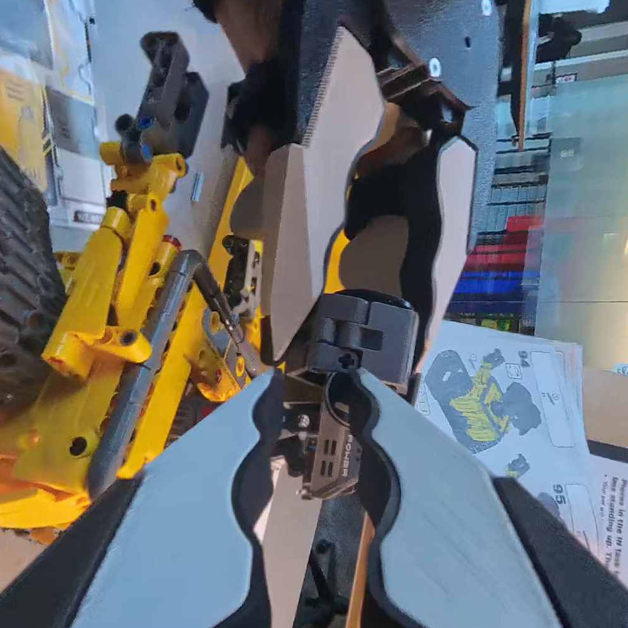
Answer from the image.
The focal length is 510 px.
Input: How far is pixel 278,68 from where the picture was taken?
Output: Maybe 18.2 cm.
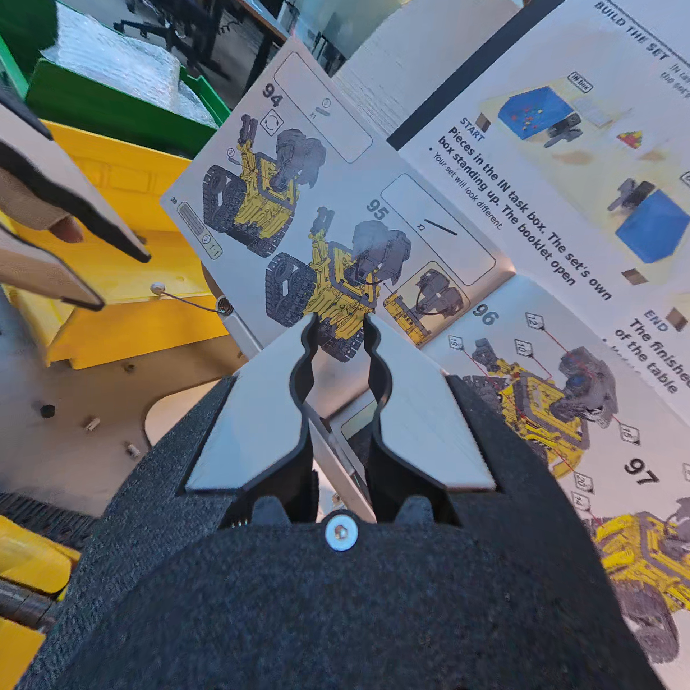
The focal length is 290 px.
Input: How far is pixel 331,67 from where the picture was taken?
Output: Maybe 434.8 cm.
